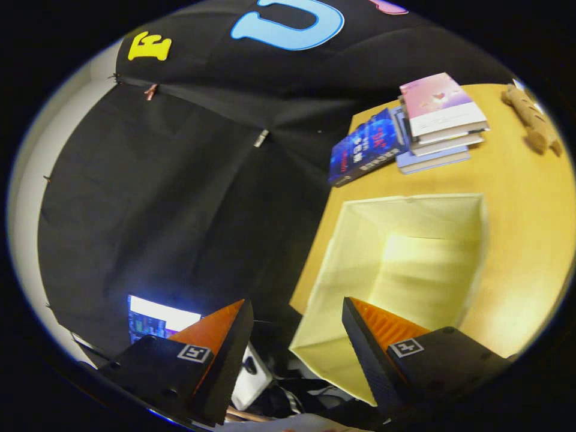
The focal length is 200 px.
Question: Taking depth into account, what's the distance between the pink-and-white cover @ [438, 105] and the dark blue paperback book @ [366, 147] in cm? Answer in a sentence.
Answer: In the real scene, the pink-and-white cover @ [438, 105] and the dark blue paperback book @ [366, 147] are separated by 23.8cm, point to point.

Question: Along the viewing direction, how far away is the pink-and-white cover @ [438, 105] in cm? Answer in a sentence.
Answer: The camera is separated from the pink-and-white cover @ [438, 105] by 24.4cm.

Question: What's the depth of the small lit screen @ [159, 318] in this frame in cm? Answer in a sentence.
Answer: Seen from the camera, the small lit screen @ [159, 318] lies at a depth of 58.1cm.

Question: How far away from the viewer does the surface at [235, 290] sit in cm? Answer in a sentence.
Answer: The distance between the lens and the surface at [235, 290] is 82.3cm.

Question: Depth reading at the dark blue paperback book @ [366, 147] in cm? Answer in a sentence.
Answer: The z-distance from the camera to the dark blue paperback book @ [366, 147] is 45.2cm.

Question: distance from camera to the surface at [384, 288] in cm? Answer in a sentence.
Answer: The surface at [384, 288] sits 32.1cm from the camera.

Question: Would you say the surface at [384, 269] sits under 60cm away from the camera? Reply YES or NO.
Answer: YES

Question: does the surface at [365, 202] sit closer to the lens than the surface at [162, 206] does
Reply YES or NO.
Answer: YES

